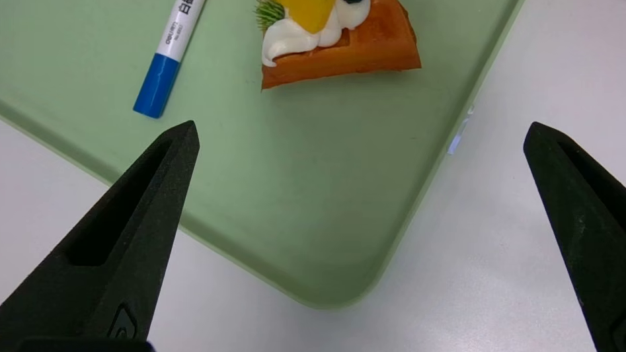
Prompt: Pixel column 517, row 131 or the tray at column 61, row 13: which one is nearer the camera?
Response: The closer one is pixel column 517, row 131.

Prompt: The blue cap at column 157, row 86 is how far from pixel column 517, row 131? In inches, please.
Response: Roughly 8.2 in.

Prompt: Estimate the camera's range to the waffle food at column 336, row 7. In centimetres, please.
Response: I'd estimate 20.4 cm.

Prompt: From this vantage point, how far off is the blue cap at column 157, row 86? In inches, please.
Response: About 10.2 in from the camera.

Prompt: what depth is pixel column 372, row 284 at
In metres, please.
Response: Depth: 0.240 m.

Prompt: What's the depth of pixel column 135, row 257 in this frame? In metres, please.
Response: Maybe 0.081 m.

